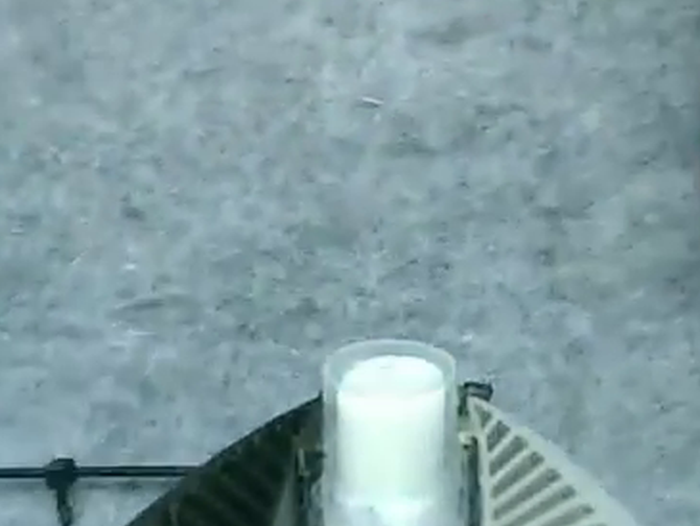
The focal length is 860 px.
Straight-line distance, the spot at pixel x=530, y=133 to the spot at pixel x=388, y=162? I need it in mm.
Approximately 26 mm.
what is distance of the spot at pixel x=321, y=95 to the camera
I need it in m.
Approximately 0.167 m.
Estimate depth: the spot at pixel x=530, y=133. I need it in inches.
Approximately 6.2 in.
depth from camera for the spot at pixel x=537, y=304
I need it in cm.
Approximately 15.6 cm.
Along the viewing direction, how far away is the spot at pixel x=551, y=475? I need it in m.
Approximately 0.111 m.
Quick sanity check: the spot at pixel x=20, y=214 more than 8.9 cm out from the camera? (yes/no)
Yes.
